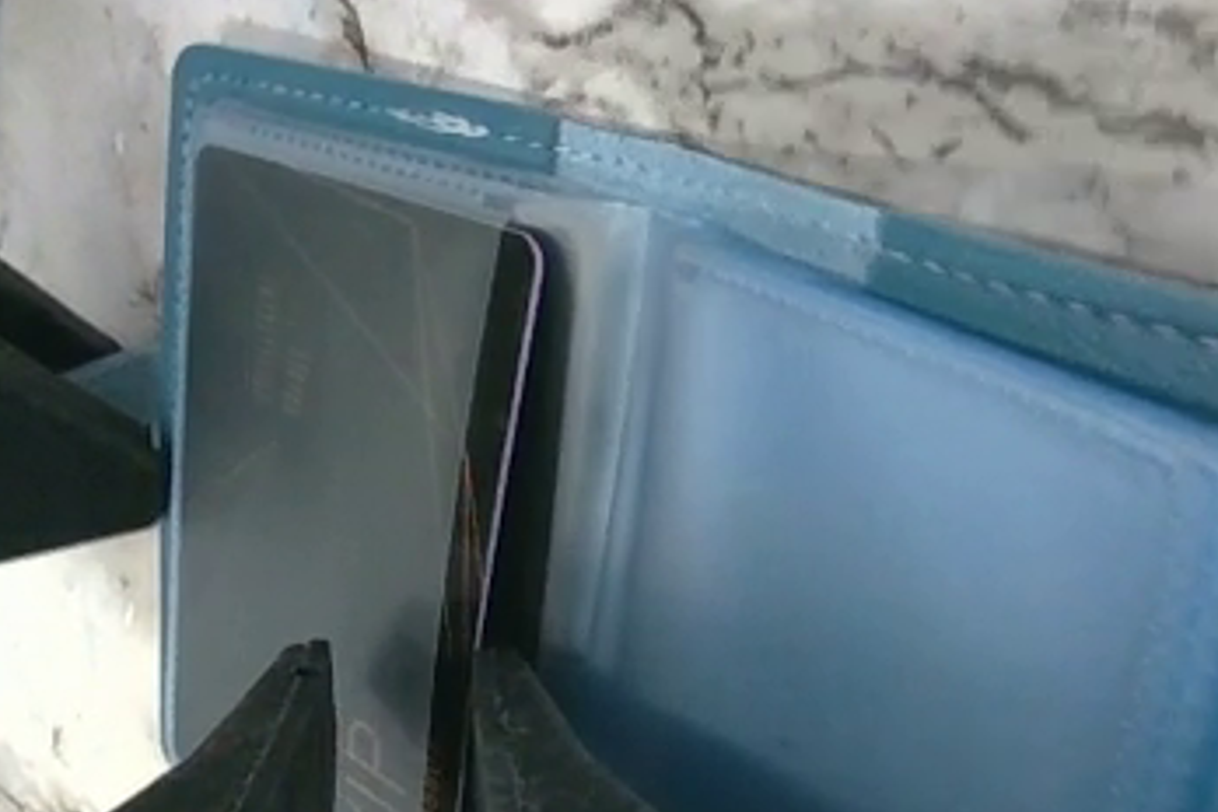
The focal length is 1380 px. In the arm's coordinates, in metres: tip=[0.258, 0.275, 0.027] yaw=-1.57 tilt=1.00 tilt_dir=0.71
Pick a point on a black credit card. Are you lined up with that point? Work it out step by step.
Black credit card: pixel (362, 320)
Spot straight below the gripper: (419, 678)
Gap right in the picture ≈ -0.007 m
Gap up in the picture ≈ 0.038 m
Picture right, in the arm's axes = (cos(yaw), sin(yaw)) = (cos(-1.57), sin(-1.57)) = (0.001, -1.000)
Picture up, in the arm's axes = (-sin(yaw), cos(yaw)) = (1.000, 0.001)
Move = gap right × picture right + gap up × picture up = -0.007 × (0.001, -1.000) + 0.038 × (1.000, 0.001) = (0.038, 0.007) m
New position = tip + move = (0.258, 0.275) + (0.038, 0.007) = (0.296, 0.282) m
Distance to move = √(0.038² + 0.007²) = 0.039 m
Lined up (within 0.02 m)? 0.039 ≥ 0.02, so no
